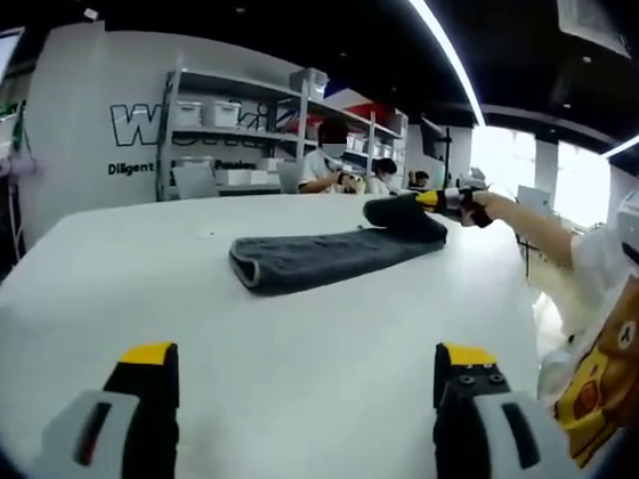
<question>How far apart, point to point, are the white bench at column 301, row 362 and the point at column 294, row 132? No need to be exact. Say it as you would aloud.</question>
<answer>three thousand three hundred ninety-five millimetres</answer>
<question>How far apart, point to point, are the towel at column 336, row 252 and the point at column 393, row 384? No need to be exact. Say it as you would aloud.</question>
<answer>two hundred fifty-four millimetres</answer>
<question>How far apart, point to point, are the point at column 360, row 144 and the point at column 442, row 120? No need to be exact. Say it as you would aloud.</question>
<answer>three thousand four hundred eighty-two millimetres</answer>
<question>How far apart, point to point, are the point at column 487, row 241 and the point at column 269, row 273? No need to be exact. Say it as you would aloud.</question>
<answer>seven hundred thirty millimetres</answer>
